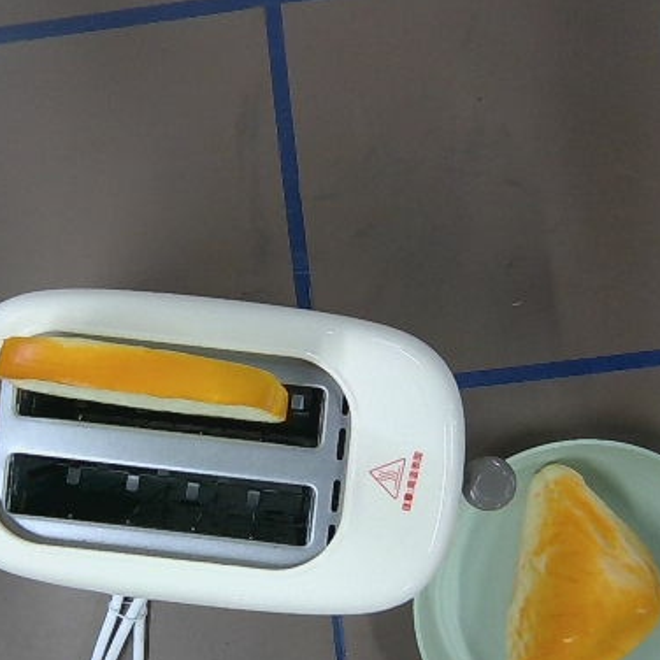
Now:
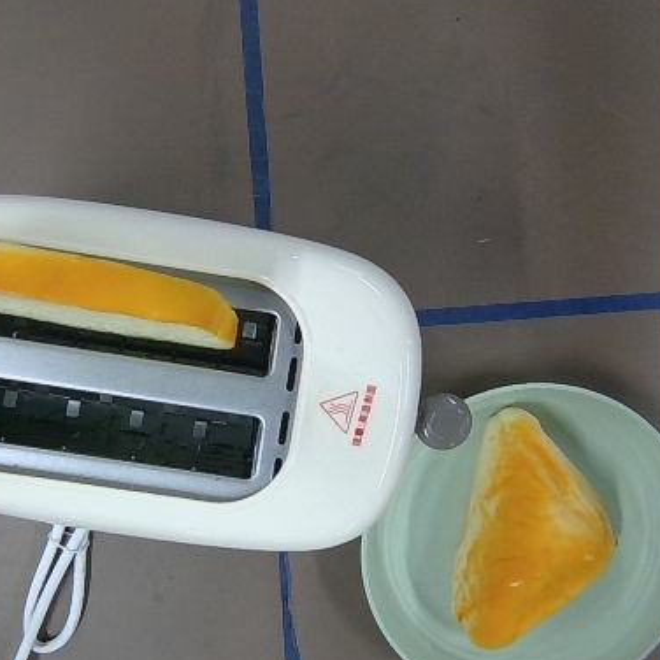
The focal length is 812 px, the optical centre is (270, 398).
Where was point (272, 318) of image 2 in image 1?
[320, 392]
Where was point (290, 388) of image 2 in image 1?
[340, 458]
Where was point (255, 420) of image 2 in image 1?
[306, 488]
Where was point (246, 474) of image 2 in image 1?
[301, 541]
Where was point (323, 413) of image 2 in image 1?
[373, 480]
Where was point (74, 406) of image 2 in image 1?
[133, 480]
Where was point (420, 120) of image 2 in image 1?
[449, 194]
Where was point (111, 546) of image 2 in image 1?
[169, 614]
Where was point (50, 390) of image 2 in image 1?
[111, 467]
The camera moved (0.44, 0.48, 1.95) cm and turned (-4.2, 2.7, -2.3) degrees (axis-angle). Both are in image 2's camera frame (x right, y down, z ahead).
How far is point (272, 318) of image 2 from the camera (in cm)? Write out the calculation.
Match in image 1: (320, 392)
Lens distortion: small
With the camera's turn undone = (320, 392) rotated by (4.2, -2.7, 2.3) degrees = (283, 334)
Shift in y = 334 - 318 = 16 px
Pixels from centre = 334 - 398 = -64 px
Depth = (focal length · move down - pixels from centre · move ahead) / shift = (812 · 0.48 - (-64) · 1.95) / 16 = (389.76 - (-124.8)) / 16 = 514.56 / 16 = 32.2 cm
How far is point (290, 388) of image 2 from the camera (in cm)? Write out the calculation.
Match in image 1: (340, 458)
Lens distortion: small
With the camera's turn undone = (340, 458) rotated by (4.2, -2.7, 2.3) degrees = (300, 400)
Shift in y = 400 - 388 = 12 px
Pixels from centre = 400 - 398 = 2 px
Depth = (focal length · move down - pixels from centre · move ahead) / shift = (812 · 0.48 - 2 · 1.95) / 12 = (389.76 - 3.9) / 12 = 385.86 / 12 = 32.2 cm
